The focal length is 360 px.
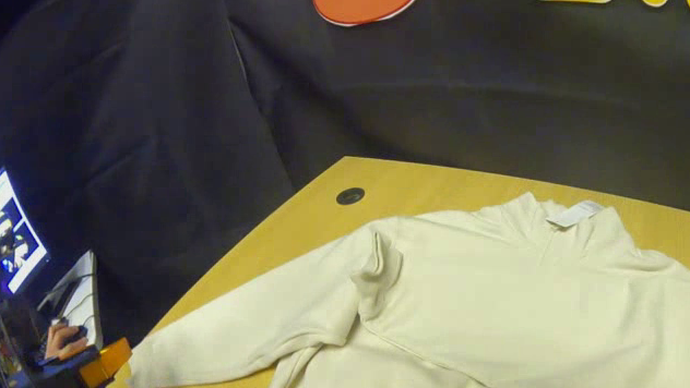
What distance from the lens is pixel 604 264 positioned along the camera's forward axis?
333mm

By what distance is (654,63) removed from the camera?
299mm

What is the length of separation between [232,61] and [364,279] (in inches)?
29.93

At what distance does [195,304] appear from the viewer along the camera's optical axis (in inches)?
20.84

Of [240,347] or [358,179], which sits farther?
[358,179]

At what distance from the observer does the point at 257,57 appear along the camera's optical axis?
841mm

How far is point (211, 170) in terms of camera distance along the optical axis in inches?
36.47

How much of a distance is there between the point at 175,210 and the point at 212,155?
0.220 m

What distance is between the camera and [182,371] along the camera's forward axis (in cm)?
40.7

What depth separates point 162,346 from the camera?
0.458 metres

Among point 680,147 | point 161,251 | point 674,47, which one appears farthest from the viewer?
point 161,251

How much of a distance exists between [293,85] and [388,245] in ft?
1.839

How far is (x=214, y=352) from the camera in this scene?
16.53 inches

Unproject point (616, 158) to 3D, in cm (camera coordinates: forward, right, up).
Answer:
(42.1, 40.5, 8.4)

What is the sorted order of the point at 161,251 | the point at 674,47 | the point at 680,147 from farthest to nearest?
the point at 161,251 → the point at 680,147 → the point at 674,47

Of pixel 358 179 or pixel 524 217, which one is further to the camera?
pixel 358 179

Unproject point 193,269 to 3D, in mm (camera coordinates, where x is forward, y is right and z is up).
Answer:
(1092, -528, -254)

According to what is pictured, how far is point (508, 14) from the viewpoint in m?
0.411

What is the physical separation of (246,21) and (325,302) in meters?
0.809

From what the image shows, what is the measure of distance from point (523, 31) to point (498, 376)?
508 millimetres

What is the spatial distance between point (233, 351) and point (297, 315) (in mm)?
115

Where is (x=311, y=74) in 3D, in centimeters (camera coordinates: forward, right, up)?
(77.2, -9.3, 31.2)

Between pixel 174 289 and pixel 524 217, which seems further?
pixel 174 289
